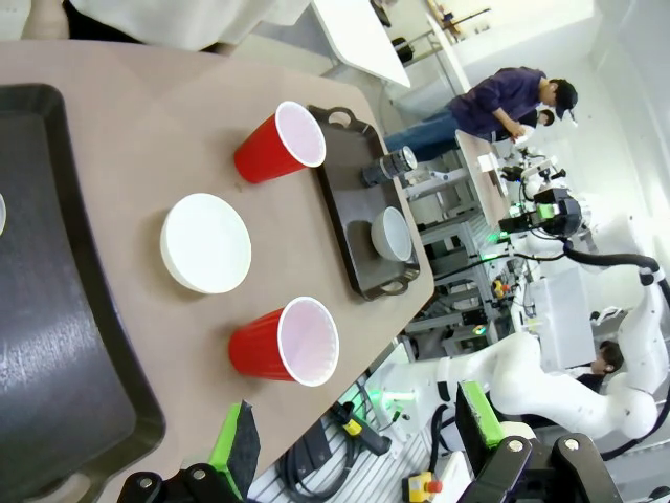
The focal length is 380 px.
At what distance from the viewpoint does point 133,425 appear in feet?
1.023

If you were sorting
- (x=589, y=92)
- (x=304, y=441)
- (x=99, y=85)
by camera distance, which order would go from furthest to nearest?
(x=589, y=92) > (x=304, y=441) > (x=99, y=85)

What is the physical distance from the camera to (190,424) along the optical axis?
1.198 feet

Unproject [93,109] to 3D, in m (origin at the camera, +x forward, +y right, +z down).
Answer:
(0.353, -0.277, -0.170)

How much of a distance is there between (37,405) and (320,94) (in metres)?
0.754

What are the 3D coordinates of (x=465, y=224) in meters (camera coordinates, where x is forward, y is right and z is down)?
(2.265, 0.814, -0.202)

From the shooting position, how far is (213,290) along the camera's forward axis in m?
0.383

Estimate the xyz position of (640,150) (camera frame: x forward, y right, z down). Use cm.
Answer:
(284.2, 309.7, -108.3)

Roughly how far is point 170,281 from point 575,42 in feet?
13.113

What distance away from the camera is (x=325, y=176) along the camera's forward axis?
2.173ft

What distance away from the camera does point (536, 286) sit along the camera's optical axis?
7.528ft

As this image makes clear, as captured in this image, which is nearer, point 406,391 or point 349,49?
point 406,391

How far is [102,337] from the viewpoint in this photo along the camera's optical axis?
311 mm

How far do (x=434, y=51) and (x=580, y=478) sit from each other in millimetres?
3678

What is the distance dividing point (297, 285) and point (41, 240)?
1.205 ft

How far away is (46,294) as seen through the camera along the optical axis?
0.275 m

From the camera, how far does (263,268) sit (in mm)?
520

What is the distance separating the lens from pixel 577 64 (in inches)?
123.16

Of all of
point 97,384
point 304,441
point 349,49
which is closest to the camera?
point 97,384

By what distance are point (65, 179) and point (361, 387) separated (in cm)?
73.9

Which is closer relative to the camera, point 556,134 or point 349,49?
point 349,49

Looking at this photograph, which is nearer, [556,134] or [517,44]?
[517,44]

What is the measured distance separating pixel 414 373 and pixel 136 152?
0.782m
